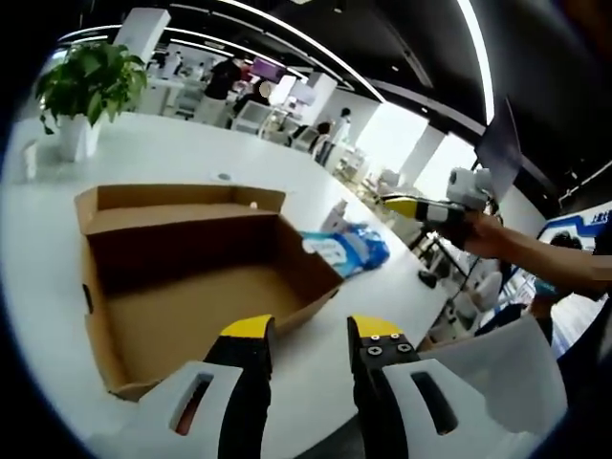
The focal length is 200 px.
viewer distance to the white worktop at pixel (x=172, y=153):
46.7 centimetres
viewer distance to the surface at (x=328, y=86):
534.8 centimetres
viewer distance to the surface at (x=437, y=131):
380.6 centimetres
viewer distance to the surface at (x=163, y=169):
38.9 centimetres
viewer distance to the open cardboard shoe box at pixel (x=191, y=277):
23.9 centimetres
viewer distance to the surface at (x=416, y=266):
69.8 centimetres
